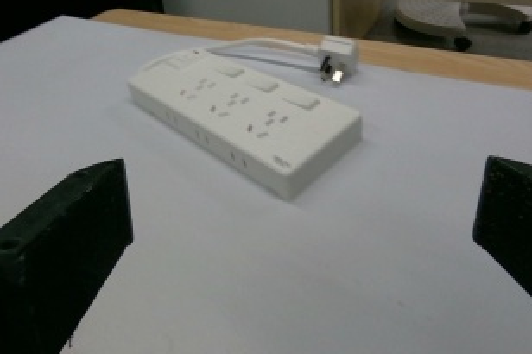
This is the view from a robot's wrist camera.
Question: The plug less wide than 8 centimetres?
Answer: yes

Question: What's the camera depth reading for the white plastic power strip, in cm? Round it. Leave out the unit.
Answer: 28

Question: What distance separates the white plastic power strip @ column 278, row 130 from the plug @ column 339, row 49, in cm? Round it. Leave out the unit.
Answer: 12

